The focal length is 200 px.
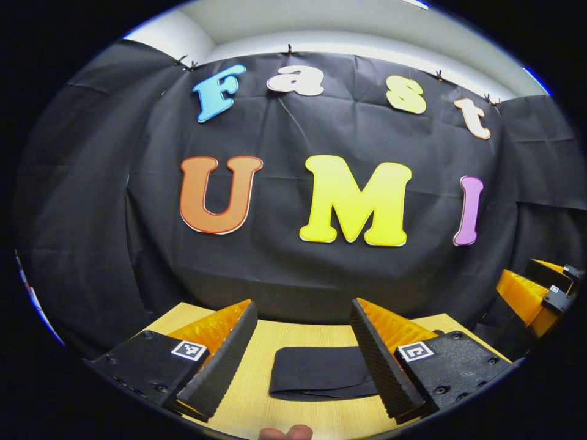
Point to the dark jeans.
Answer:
(319,379)

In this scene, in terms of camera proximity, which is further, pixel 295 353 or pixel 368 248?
pixel 368 248

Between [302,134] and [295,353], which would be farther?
[302,134]

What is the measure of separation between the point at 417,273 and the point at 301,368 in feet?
1.603

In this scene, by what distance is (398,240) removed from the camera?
53.7 cm

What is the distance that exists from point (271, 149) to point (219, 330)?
597 mm

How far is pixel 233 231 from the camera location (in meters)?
0.588

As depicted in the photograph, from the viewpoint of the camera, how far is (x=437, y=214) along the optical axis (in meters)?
0.528

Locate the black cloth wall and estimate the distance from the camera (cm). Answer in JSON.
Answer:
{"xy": [310, 256], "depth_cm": 55.6}

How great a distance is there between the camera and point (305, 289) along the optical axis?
556 mm

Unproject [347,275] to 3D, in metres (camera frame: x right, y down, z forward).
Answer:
(0.158, 0.188, 0.546)

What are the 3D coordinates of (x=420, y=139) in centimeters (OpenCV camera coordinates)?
(45.1, -33.8, 53.9)

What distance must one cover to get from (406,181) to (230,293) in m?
0.707

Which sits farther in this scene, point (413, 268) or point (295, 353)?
point (413, 268)

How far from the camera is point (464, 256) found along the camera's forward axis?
1.652 ft

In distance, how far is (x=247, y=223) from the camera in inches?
23.08

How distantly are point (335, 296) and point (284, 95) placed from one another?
2.600 feet

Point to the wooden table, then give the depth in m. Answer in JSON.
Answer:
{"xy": [310, 333], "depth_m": 0.510}

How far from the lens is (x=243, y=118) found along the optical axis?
59.7 cm

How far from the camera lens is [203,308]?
1.934 feet
